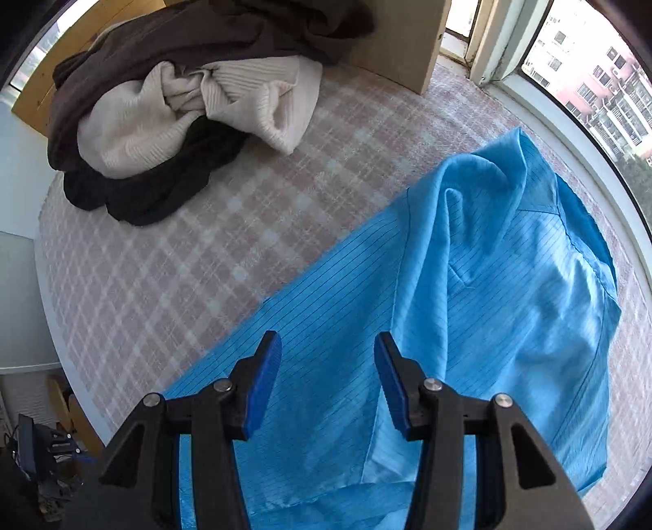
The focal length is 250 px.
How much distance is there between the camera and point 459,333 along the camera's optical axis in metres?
0.139

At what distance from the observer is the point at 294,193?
0.184 m

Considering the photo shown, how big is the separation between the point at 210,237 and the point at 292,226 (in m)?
0.070

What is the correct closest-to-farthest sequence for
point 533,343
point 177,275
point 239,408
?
point 239,408 → point 533,343 → point 177,275

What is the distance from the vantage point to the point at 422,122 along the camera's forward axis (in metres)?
0.181

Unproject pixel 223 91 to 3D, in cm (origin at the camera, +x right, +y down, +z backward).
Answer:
(-8.0, -14.2, -14.7)

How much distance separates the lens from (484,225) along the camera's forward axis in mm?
143

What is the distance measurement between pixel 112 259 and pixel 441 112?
36.9 centimetres

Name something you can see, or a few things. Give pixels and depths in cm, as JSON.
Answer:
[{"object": "pink checked cloth", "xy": [204, 245], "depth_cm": 18.8}]

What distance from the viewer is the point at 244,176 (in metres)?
0.191

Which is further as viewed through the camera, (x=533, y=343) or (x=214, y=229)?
(x=214, y=229)

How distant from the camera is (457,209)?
0.477 ft

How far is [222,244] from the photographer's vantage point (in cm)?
18.6

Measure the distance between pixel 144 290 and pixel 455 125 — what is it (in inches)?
12.85

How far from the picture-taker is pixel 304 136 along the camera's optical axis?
0.190 metres

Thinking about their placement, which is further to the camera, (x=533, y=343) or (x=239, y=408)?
(x=533, y=343)

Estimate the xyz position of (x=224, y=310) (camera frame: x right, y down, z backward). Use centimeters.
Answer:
(-7.8, 3.0, -17.9)

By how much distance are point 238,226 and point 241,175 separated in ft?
0.150
